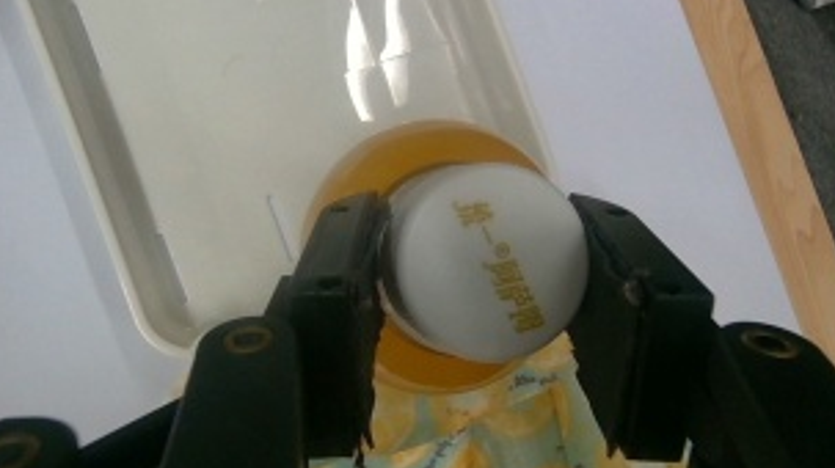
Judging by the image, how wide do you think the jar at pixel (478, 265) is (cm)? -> 3.1 cm
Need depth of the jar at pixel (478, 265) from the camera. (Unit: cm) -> 8.8 cm
